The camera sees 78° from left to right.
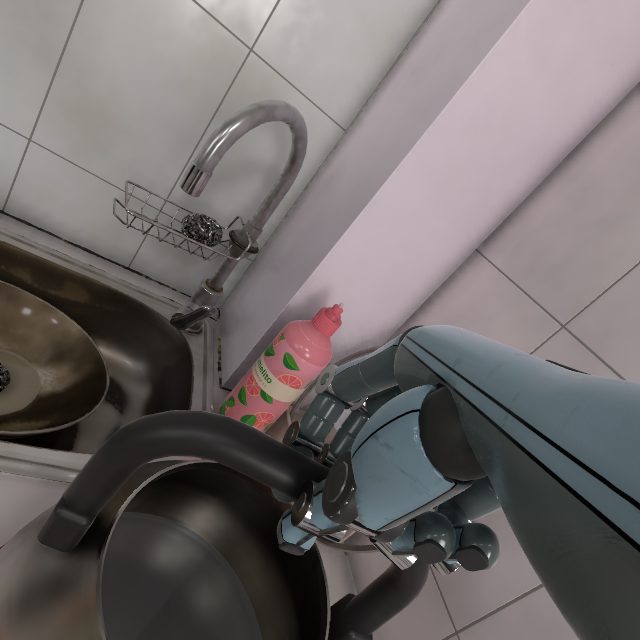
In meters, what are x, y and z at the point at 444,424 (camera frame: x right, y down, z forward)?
(0.031, 0.026, 0.099)

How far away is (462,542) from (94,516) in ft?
0.527

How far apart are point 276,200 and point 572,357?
1.515 ft

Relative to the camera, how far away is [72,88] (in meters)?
0.576

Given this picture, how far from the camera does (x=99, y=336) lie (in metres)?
0.723

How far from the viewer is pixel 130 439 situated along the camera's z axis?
161 mm

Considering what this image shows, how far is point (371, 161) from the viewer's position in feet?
1.885

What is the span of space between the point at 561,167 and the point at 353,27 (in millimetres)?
373

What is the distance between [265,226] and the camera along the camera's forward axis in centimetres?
76.5

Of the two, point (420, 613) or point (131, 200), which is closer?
point (420, 613)

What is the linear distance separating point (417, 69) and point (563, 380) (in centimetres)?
63.3

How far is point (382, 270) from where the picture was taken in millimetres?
604

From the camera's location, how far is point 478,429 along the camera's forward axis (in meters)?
0.087

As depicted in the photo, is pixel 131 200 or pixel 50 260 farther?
pixel 131 200

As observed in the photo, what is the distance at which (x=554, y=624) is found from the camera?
364 millimetres

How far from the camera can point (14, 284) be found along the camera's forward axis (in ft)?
2.111

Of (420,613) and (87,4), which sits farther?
(87,4)

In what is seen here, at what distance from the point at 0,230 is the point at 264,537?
0.623m

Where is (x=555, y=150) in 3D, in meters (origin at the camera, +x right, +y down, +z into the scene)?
(0.324, -0.233, 0.545)

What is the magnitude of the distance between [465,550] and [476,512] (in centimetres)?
3.7

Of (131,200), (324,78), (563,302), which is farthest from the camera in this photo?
(131,200)

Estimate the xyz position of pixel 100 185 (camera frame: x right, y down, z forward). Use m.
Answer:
(-0.366, -0.224, 0.660)

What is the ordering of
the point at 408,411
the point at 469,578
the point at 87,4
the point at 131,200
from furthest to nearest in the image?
the point at 131,200 → the point at 87,4 → the point at 469,578 → the point at 408,411
